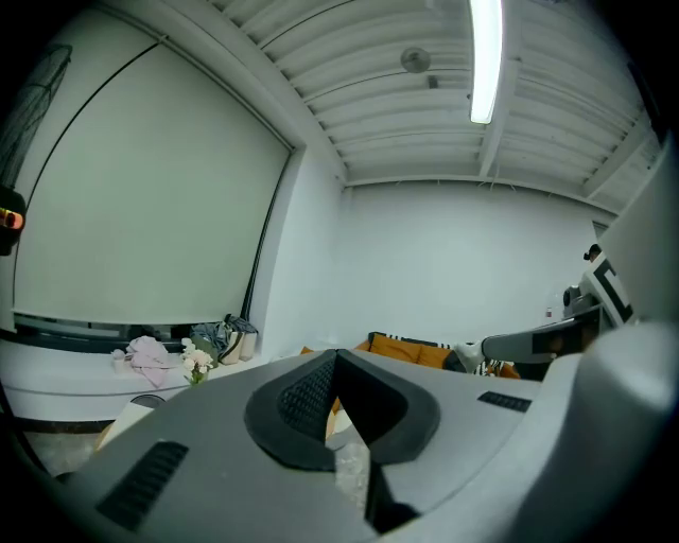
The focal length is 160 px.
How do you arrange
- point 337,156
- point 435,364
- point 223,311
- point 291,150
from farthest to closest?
point 337,156 > point 291,150 > point 435,364 > point 223,311

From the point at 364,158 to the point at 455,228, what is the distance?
4.754 ft

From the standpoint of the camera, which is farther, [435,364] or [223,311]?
[435,364]

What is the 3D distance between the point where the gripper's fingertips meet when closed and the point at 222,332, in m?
1.15

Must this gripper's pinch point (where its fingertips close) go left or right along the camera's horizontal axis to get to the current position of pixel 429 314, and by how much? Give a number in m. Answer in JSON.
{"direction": "right", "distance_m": 1.008}

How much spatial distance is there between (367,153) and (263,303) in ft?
6.92

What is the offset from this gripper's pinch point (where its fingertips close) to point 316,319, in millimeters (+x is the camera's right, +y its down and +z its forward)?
(-251, 487, 1789)

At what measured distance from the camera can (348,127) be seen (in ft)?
4.61

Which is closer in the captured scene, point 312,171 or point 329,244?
point 312,171

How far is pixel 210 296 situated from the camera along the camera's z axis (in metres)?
1.03

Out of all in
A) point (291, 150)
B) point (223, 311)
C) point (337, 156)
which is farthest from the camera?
point (337, 156)

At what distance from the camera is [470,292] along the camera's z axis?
1.44 metres

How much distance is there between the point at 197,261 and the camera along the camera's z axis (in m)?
0.91

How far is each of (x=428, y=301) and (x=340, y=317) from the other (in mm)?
1069

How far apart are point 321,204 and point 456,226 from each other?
5.314 ft

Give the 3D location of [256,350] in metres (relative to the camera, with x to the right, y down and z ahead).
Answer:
(-0.692, 0.648, 1.223)

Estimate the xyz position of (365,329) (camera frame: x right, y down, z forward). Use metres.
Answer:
(0.345, 0.648, 1.850)

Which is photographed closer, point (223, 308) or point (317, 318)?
point (223, 308)

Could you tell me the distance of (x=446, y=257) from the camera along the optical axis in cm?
160.4

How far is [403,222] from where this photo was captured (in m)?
1.85

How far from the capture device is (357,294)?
6.430ft

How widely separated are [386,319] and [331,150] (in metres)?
2.16

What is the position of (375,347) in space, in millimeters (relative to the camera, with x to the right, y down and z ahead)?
(407, 766, 1596)

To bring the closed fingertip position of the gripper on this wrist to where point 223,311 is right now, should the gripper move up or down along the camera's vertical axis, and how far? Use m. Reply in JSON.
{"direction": "down", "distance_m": 0.240}

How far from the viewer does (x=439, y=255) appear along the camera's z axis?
5.371 feet

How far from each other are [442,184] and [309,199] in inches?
67.69

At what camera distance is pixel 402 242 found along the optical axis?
1824 mm
